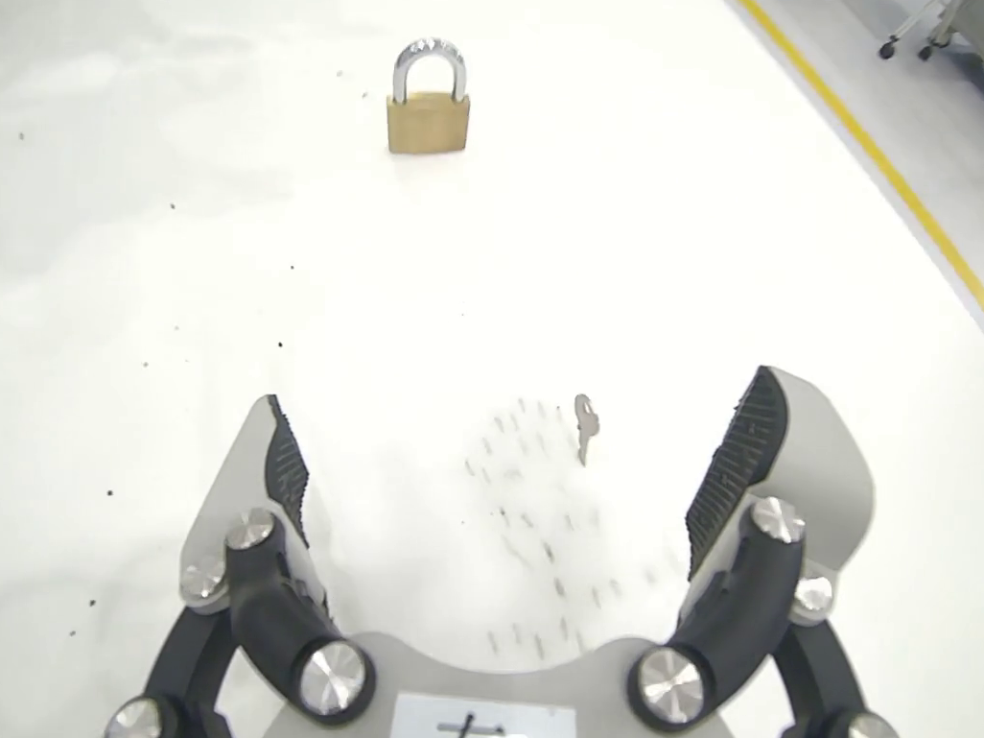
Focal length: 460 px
The side of the image the small key must move toward to reach the brass padlock is the left.
The vertical direction in the picture that takes the small key to the brass padlock is up.
